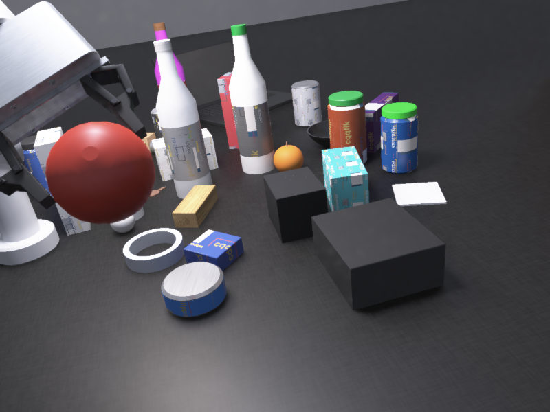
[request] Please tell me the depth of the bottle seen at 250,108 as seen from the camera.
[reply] 94.5 centimeters.
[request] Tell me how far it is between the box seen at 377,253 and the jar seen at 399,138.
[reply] 37.3 centimeters.
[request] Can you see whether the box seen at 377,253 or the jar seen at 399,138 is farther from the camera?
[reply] The jar.
